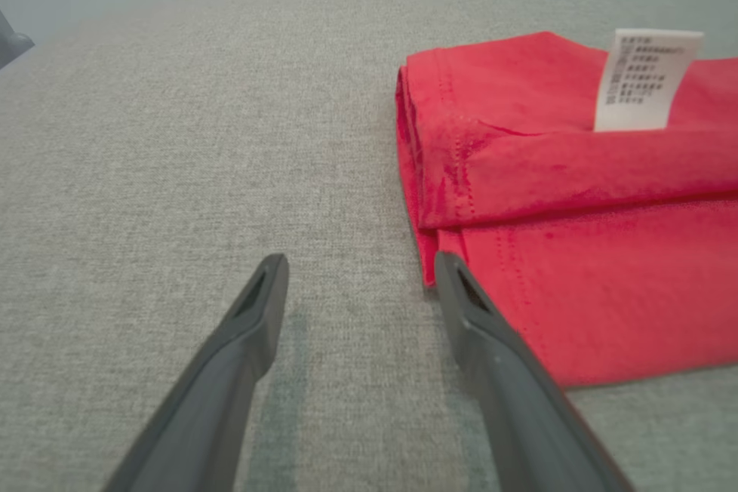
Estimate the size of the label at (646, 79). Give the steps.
Physical size ~ 3.4 cm
Endpoints: (634, 130), (659, 29)
Apparent size = sqrt((659 - 634)**2 + (130 - 29)**2) = 104 px
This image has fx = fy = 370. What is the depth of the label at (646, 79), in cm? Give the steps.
Depth = focal length * physical size / apparent size = 370 * 3.4 / 104 = 12.1 cm
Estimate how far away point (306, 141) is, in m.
0.166
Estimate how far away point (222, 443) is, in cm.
6.3
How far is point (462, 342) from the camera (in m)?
0.082
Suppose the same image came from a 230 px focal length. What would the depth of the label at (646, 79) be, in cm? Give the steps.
Depth = focal length * physical size / apparent size = 230 * 3.4 / 104 = 7.5 cm
